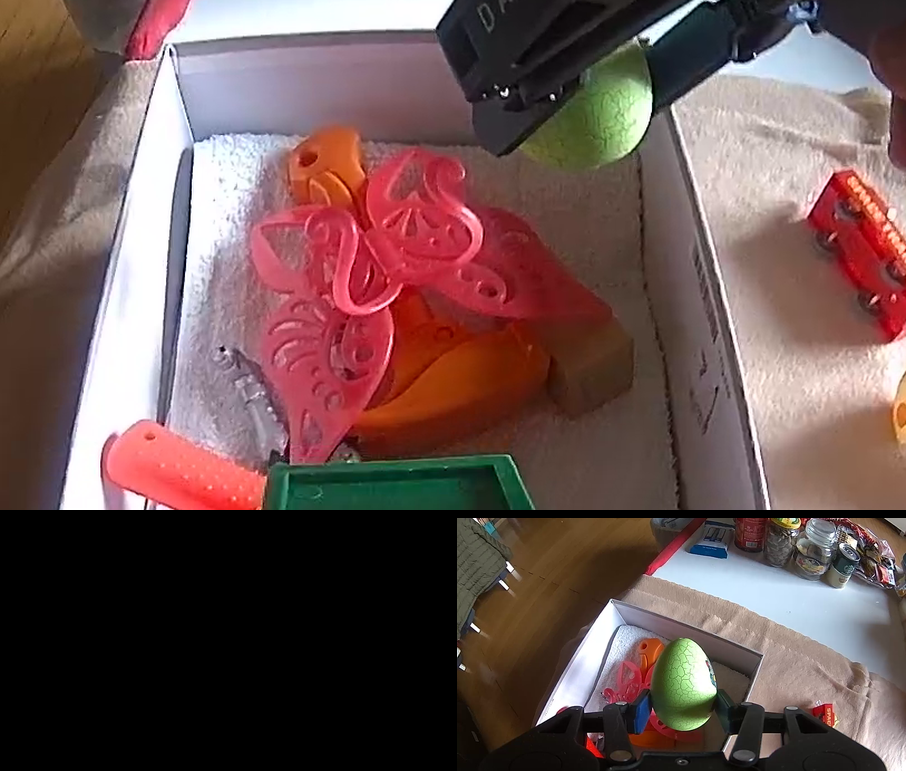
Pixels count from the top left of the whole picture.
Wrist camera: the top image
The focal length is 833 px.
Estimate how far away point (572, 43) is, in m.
0.166
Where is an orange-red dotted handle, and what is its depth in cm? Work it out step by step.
Pixel: (187, 477)
Edges: (172, 509), (202, 444)
Size in pixels = sqrt((202 - 172)^2 + (509 - 444)^2) = 72 px
Actual size ≈ 2.4 cm
Depth = focal length * actual size / size in pixels = 833 * 2.4 / 72 = 27.8 cm
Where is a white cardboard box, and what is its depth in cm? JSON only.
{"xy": [711, 298], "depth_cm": 25.6}
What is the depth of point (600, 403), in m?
0.311
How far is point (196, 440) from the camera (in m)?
0.313
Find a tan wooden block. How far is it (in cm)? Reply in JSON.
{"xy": [589, 365], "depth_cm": 29.5}
